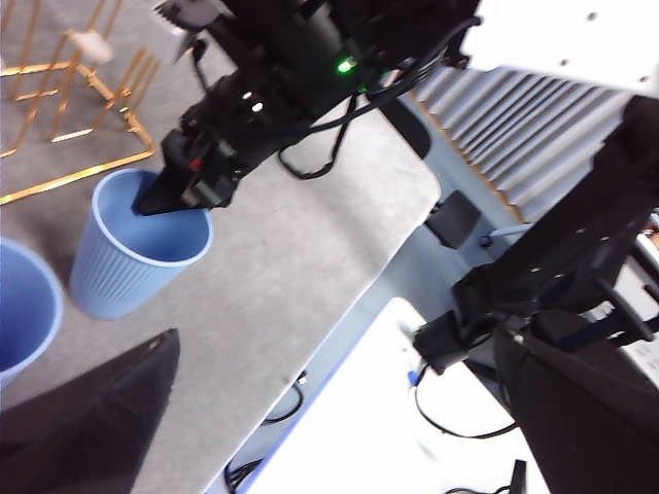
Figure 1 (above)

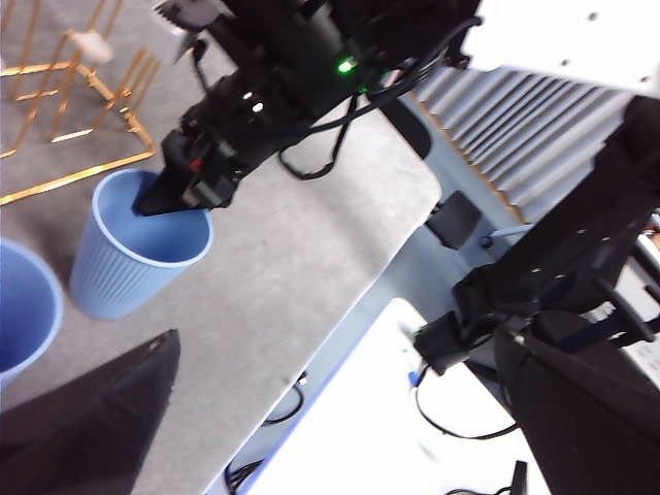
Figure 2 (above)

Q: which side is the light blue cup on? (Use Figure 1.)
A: left
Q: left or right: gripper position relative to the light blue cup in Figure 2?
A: right
